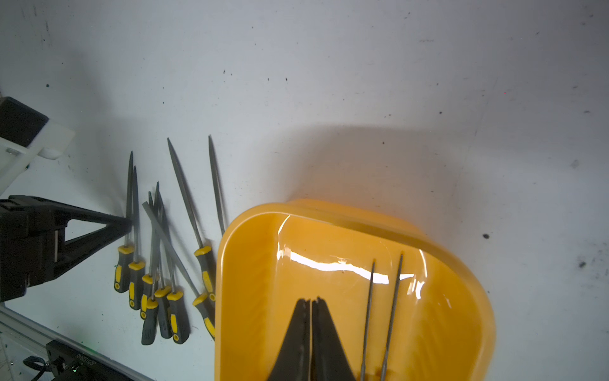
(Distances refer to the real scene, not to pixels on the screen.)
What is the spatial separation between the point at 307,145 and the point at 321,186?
0.035m

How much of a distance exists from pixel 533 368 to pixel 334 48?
27.4 cm

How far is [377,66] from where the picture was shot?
0.157 meters

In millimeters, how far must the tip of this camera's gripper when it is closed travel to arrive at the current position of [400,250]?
108

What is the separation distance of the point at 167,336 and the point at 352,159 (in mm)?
297

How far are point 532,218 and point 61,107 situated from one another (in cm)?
49.1

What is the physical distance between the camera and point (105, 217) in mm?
237

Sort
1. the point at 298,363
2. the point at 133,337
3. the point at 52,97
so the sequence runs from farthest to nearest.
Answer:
the point at 133,337
the point at 52,97
the point at 298,363

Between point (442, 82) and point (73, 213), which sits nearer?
point (442, 82)

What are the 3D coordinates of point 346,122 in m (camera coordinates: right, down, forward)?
(0.032, -0.050, 0.170)

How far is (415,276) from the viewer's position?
172mm

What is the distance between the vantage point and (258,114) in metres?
0.191

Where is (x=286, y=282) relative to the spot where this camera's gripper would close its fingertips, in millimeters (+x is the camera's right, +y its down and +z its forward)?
(-19, 34, 114)

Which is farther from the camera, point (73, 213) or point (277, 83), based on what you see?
point (73, 213)

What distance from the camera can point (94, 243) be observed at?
226 millimetres

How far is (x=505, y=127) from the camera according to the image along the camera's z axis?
14.1 centimetres

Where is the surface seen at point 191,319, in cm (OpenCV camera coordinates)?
(-14.4, 15.3, 26.9)

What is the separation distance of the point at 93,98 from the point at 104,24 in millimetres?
76

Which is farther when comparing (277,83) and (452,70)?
(277,83)

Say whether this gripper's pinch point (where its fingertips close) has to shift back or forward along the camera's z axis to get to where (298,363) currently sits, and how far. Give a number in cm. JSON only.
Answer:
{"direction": "back", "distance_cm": 3.3}

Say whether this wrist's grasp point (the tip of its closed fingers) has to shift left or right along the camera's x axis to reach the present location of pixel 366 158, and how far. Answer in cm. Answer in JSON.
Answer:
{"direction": "right", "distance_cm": 4.7}

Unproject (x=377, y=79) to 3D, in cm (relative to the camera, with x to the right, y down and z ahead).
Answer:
(5.3, -7.6, 15.9)

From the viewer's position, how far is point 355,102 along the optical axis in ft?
0.543

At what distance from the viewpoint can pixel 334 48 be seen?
16.4 centimetres

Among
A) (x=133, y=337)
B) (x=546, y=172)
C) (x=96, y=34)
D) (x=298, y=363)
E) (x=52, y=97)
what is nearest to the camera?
(x=298, y=363)

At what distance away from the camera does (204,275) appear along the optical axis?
0.749 feet

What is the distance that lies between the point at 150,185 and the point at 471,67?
31.6 cm
